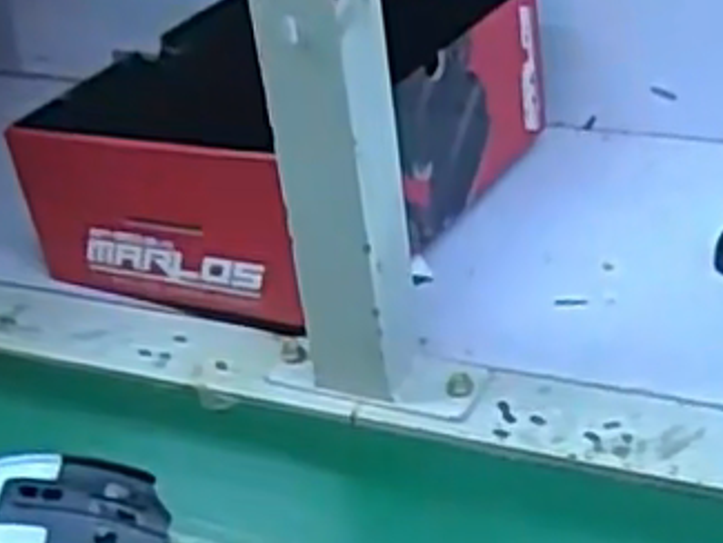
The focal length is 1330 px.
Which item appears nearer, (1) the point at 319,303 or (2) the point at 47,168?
(1) the point at 319,303

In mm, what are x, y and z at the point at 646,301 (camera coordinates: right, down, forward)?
(137, 14, 640)

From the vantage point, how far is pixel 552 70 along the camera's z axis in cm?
79.1

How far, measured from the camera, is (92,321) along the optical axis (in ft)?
2.178

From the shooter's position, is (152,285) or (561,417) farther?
(152,285)

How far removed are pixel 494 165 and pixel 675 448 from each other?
9.74 inches

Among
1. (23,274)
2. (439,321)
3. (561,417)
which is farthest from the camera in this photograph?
(23,274)

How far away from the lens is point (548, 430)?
56.0cm

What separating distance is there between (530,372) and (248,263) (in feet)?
0.467

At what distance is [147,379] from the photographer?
62.3cm

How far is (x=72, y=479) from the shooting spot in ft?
1.706

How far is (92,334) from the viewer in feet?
2.152

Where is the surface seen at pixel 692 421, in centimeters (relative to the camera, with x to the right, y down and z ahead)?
(13.8, 6.3, 55.4)

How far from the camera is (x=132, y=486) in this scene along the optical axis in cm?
52.9

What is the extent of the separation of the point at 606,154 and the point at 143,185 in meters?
0.276

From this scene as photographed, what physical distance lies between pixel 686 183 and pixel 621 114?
0.080 meters

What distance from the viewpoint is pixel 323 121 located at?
513 millimetres

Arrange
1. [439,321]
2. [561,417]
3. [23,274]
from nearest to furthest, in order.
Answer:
[561,417], [439,321], [23,274]

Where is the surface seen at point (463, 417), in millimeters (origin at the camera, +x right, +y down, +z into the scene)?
(44, 63, 573)

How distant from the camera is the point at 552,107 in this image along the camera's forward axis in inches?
31.26

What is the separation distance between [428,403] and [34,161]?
24.3 cm

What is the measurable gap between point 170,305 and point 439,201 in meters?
0.148

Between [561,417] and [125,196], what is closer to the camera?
[561,417]
